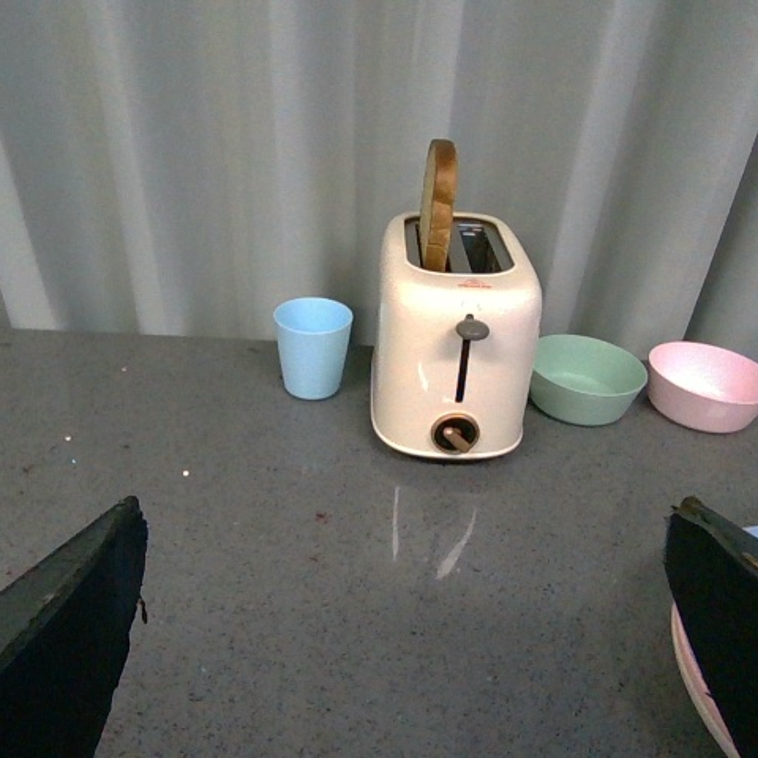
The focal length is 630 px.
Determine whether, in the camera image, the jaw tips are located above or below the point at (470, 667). above
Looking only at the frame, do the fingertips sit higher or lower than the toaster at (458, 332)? lower
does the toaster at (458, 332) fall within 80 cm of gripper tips yes
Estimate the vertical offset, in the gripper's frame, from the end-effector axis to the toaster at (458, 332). down by 12.8 cm
